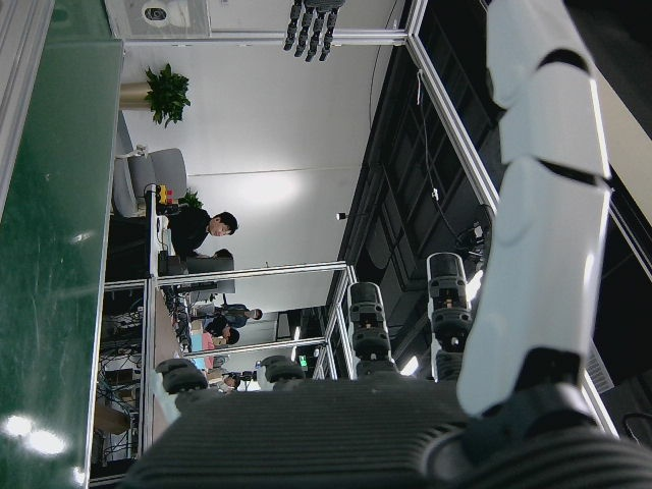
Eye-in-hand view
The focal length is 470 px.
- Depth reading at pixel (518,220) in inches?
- 4.0 inches
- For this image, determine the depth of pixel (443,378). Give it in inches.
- 7.5 inches
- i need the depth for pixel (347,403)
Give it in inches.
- 4.1 inches
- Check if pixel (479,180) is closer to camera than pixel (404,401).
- Nope
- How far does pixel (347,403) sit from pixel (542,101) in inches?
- 3.2 inches
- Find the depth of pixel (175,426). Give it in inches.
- 3.8 inches
